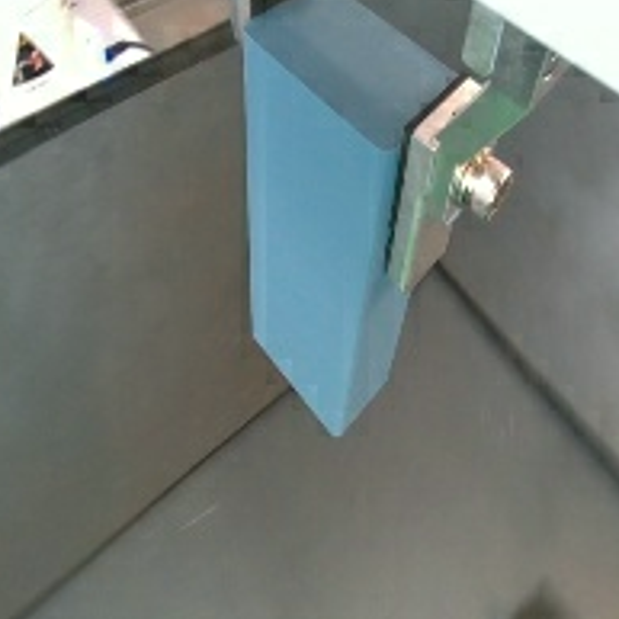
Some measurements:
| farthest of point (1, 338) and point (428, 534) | point (428, 534) |
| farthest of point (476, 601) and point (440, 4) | point (440, 4) |
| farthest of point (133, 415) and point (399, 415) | point (399, 415) |
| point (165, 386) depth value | 37.8cm |
